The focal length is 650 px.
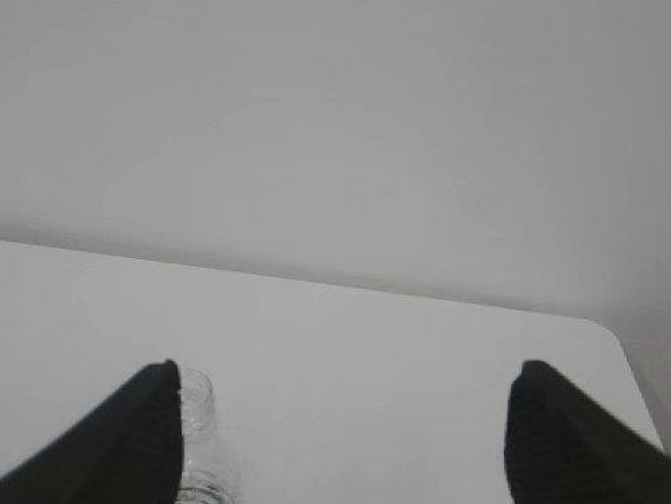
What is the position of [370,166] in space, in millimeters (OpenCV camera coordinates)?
(31, -74, 566)

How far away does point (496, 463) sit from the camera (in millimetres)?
470

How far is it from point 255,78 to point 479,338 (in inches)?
11.68

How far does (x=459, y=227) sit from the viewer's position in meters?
0.593

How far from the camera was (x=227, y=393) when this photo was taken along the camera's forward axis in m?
0.501

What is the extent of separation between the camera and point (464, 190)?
22.44 inches

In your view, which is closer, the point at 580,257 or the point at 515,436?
the point at 515,436

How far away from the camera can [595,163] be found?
1.775 feet

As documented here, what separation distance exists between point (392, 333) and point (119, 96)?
0.308 meters

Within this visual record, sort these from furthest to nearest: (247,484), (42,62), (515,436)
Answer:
(42,62)
(247,484)
(515,436)

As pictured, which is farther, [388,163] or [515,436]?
[388,163]

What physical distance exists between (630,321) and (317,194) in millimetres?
324

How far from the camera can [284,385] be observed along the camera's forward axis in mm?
514

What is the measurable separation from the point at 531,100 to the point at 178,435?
464 millimetres

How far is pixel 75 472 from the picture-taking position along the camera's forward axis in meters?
0.082

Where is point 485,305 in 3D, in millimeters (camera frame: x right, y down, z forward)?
(147, 52, 640)

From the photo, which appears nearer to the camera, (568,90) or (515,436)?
(515,436)

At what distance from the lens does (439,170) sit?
1.842ft

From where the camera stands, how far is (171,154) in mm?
581

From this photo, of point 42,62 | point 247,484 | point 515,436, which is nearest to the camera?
point 515,436

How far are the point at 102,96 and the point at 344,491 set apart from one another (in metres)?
0.371

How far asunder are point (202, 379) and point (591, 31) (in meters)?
0.380

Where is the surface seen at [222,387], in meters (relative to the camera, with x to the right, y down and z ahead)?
(-0.087, 0.104, 0.507)
